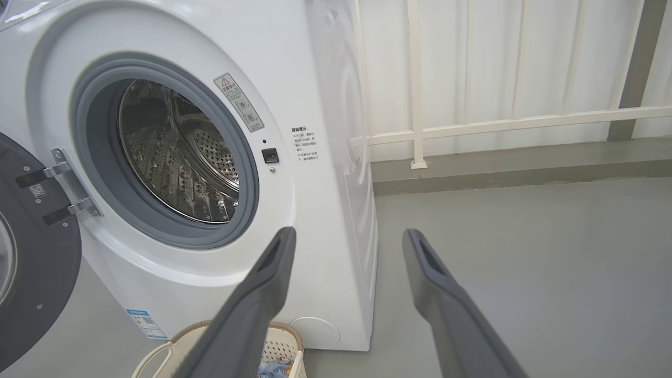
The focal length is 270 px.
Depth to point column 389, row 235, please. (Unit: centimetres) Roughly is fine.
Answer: Around 92 cm
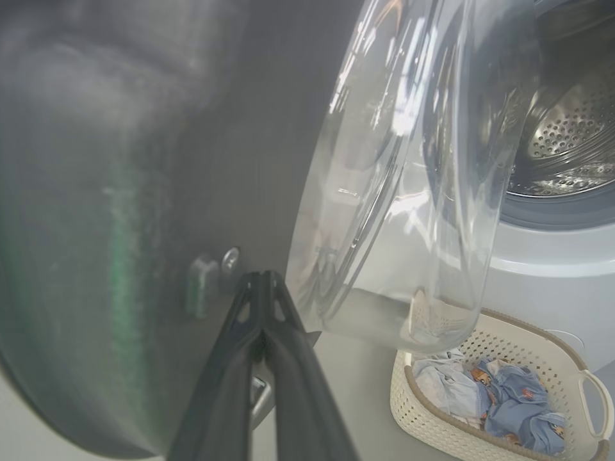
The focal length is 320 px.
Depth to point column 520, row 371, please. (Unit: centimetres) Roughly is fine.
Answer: Around 58 cm
